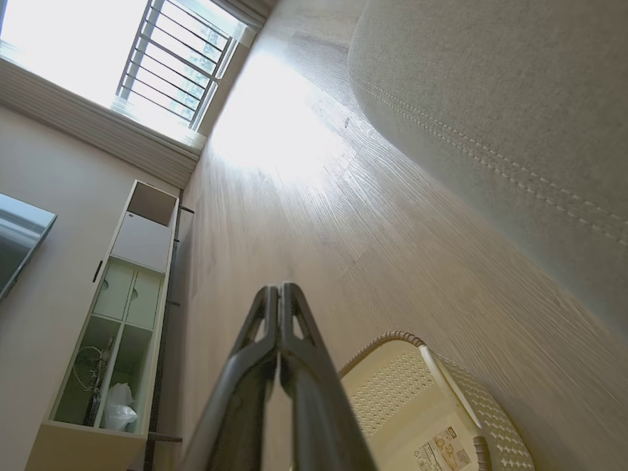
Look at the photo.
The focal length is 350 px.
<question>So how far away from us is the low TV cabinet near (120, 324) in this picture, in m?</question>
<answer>1.506 metres.</answer>
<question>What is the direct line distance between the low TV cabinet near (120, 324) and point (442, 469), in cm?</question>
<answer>144.5 centimetres.</answer>
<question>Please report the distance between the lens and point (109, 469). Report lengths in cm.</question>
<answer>121.6 centimetres.</answer>
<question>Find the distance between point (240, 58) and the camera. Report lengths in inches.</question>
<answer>130.0 inches.</answer>
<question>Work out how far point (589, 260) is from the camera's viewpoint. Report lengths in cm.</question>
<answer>20.3 centimetres.</answer>
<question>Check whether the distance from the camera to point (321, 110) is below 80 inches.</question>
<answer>Yep.</answer>
